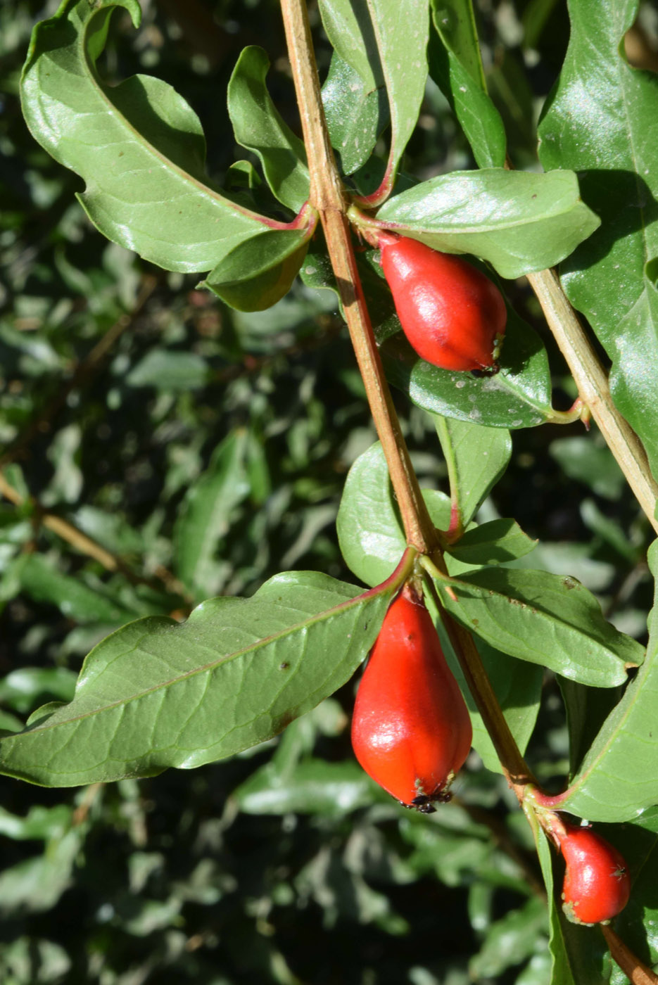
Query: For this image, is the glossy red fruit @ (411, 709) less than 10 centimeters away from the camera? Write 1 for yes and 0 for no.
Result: 0
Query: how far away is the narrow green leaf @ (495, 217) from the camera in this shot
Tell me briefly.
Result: Roughly 19.9 centimeters.
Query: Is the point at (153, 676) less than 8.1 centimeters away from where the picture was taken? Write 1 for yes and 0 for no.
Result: 0
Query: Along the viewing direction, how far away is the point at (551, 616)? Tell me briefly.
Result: Around 20.7 centimeters.
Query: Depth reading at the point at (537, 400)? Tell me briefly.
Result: Maybe 22.4 centimeters.
